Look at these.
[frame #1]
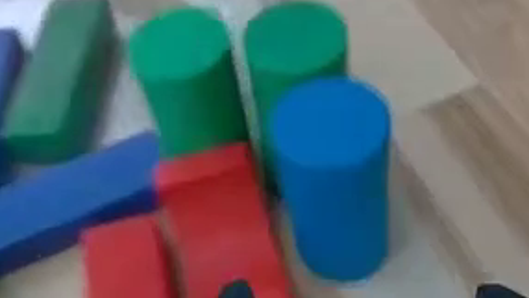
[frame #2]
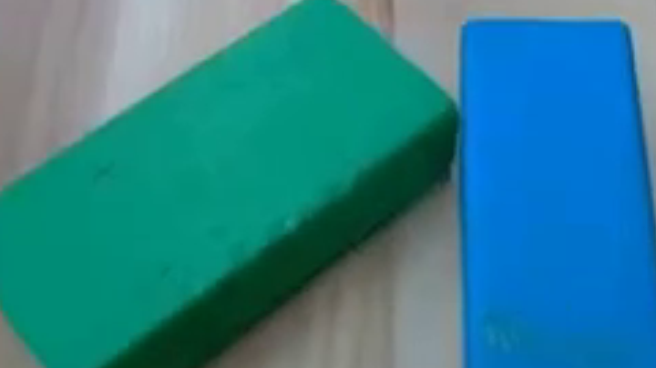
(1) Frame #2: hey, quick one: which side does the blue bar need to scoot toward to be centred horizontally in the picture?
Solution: left
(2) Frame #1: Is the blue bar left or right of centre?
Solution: left
